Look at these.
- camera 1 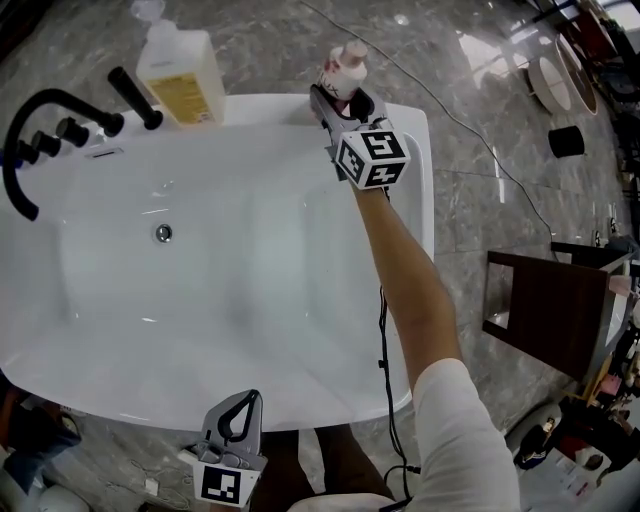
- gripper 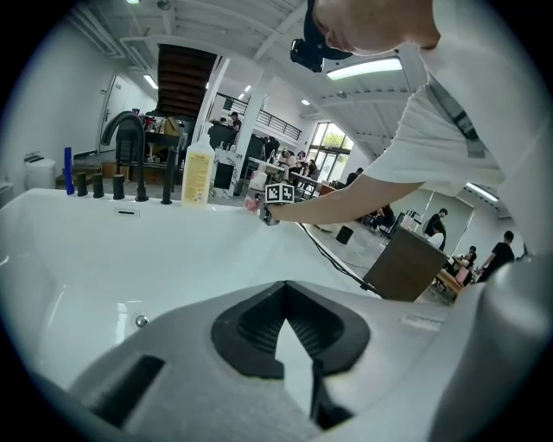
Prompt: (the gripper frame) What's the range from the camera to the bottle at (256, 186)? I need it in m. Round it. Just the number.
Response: 0.5

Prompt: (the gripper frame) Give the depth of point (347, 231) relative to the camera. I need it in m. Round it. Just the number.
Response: 2.1

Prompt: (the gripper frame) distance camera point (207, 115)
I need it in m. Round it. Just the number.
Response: 2.6

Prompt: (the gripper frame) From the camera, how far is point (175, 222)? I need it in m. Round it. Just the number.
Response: 0.4

